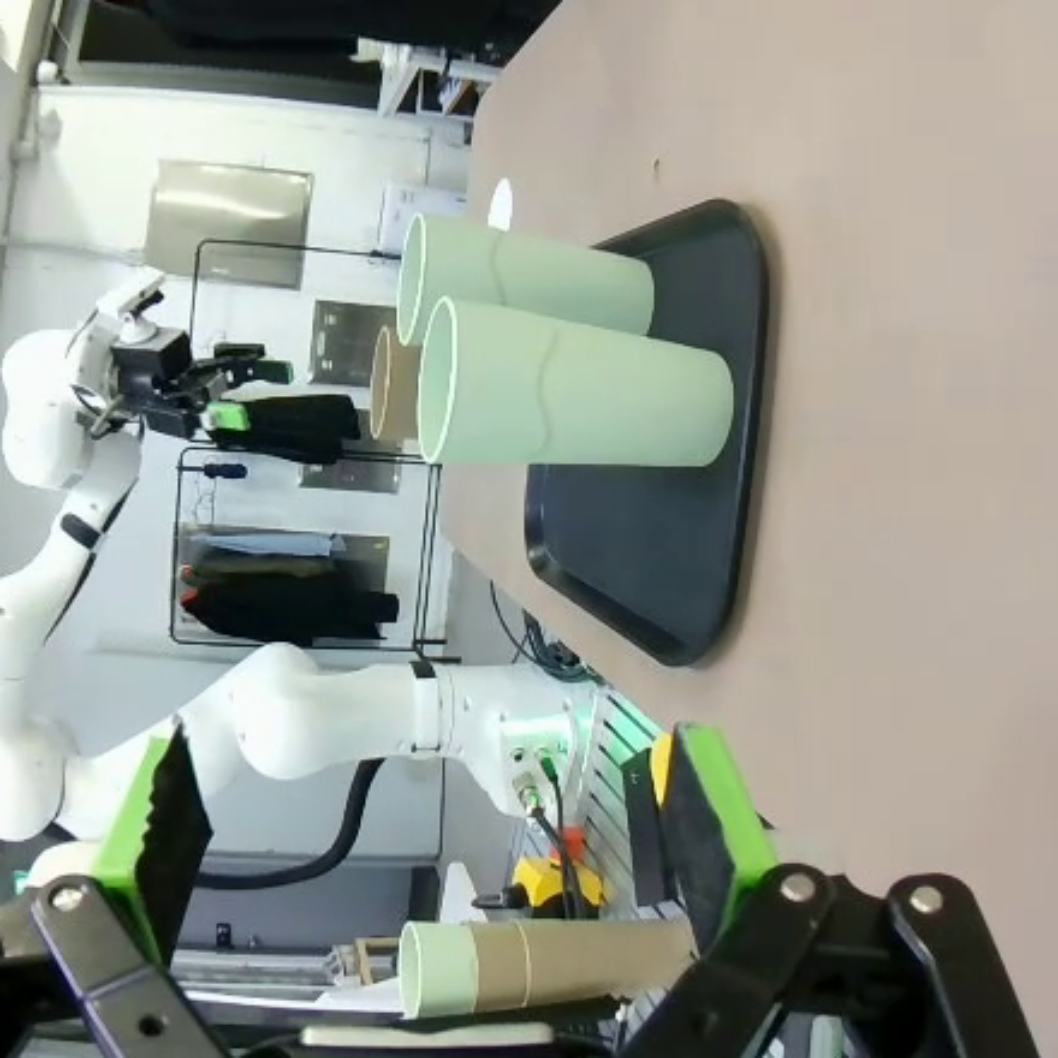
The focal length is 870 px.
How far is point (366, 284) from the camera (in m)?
4.301
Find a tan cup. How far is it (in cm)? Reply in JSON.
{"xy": [390, 412], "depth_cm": 65.3}
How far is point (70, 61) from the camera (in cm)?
407.3
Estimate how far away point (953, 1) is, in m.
0.264
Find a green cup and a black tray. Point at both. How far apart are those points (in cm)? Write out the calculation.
Green cup: at (518, 385), depth ≈ 41.5 cm
Black tray: at (640, 544), depth ≈ 54.9 cm
Offset across the image ≈ 12.6 cm
Depth offset = 54.9 − 41.5 = 13.4 cm
Distance = √(offset across the image² + depth offset²) = √(12.6² + 13.4²) = 18.4 cm
